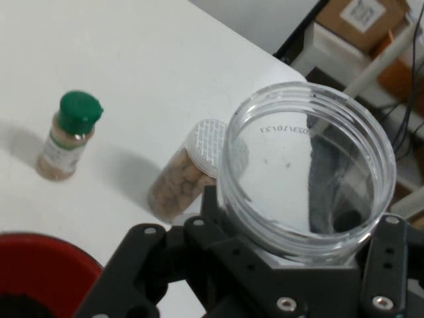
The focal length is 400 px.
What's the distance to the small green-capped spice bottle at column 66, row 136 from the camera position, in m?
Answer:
0.366
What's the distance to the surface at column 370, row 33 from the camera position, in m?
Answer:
1.263
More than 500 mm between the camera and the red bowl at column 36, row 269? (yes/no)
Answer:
no
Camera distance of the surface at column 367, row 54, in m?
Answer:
1.321
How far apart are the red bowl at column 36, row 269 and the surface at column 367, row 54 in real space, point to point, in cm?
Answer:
126.3
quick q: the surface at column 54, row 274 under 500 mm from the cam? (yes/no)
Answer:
yes
